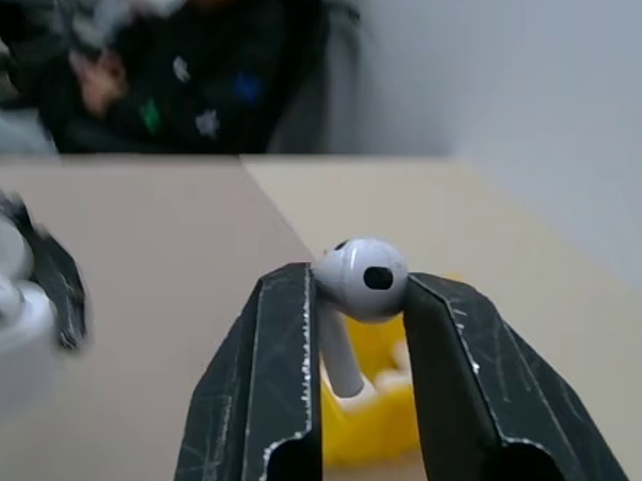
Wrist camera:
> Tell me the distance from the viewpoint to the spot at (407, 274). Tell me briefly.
In this image, the depth of the spot at (407, 274) is roughly 3.8 in.
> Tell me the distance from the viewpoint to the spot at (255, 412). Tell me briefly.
In this image, the depth of the spot at (255, 412) is roughly 2.3 in.
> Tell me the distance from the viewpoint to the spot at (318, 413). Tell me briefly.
In this image, the depth of the spot at (318, 413) is roughly 2.4 in.
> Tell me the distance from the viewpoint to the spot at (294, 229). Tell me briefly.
In this image, the depth of the spot at (294, 229) is roughly 26.0 in.
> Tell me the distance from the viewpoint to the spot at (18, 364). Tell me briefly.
In this image, the depth of the spot at (18, 364) is roughly 5.3 in.
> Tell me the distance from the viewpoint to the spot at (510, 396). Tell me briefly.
In this image, the depth of the spot at (510, 396) is roughly 2.5 in.
